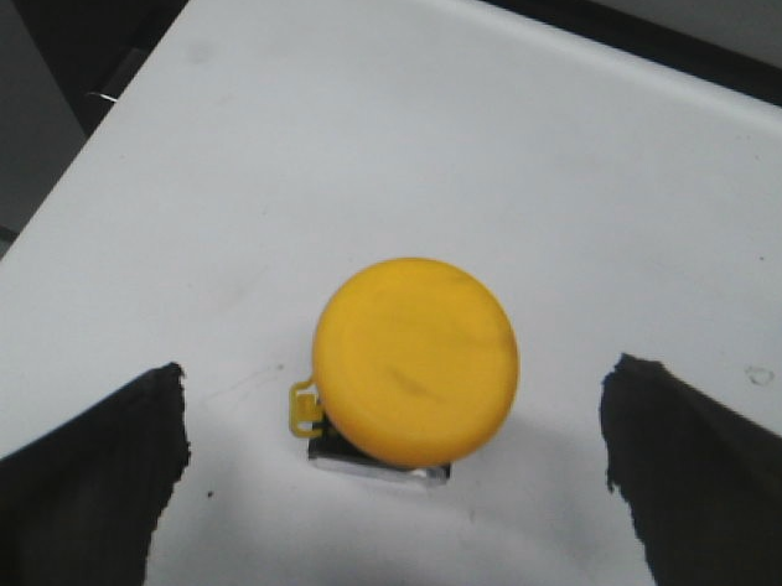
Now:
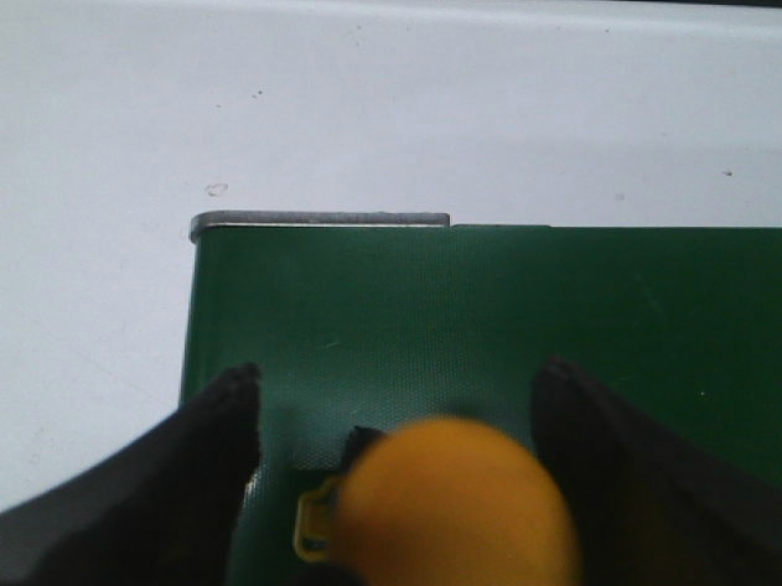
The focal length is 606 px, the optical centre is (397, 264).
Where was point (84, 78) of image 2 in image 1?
[607, 171]
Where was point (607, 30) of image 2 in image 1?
out of view
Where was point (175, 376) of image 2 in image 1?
out of view
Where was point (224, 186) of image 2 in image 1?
[774, 374]
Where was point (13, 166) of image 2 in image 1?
[518, 257]
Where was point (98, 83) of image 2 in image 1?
[623, 183]
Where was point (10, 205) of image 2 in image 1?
[513, 307]
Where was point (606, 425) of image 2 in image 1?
on the gripper
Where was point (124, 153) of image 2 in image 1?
[651, 284]
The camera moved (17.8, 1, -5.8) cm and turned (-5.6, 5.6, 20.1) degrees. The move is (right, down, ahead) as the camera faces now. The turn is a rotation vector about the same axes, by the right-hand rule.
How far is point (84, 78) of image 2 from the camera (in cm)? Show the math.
Same point in image 1: (607, 171)
Lens distortion: small
Corrected for the turn = (607, 171) rotated by (5.6, -5.6, -20.1) degrees = (494, 57)
Disparity in x = 494 − 84 = 410 px
Pixels from centre = 494 − 397 = 97 px
Depth = (focal length × move right − pixels from centre × move ahead) / disparity = (606 × 17.8 − 97 × (-5.8)) / 410 = (10786.8 − (-562.6)) / 410 = 11349.4 / 410 = 27.7 cm
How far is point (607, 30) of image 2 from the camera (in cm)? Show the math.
Same point in image 1: out of view, so can't triangulate
Depth ≈ 31.3 cm
